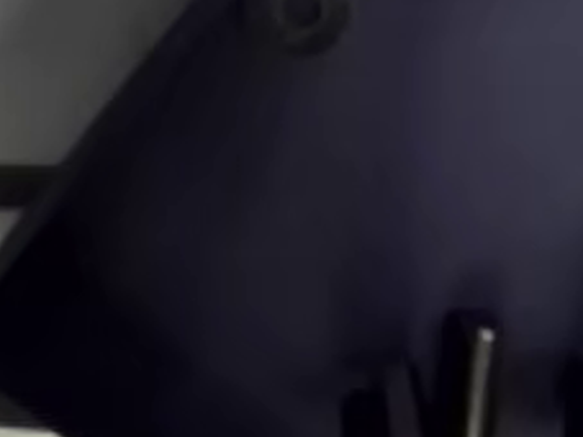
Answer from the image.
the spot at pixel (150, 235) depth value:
172 mm.
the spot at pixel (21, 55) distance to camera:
164 mm.
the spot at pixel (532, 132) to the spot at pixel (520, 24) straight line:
19 mm.
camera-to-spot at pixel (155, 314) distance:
178 mm.
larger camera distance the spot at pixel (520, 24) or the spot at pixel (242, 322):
The spot at pixel (242, 322).
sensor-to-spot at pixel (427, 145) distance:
163 mm.
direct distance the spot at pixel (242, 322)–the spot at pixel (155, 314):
16 mm.
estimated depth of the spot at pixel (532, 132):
161 mm.
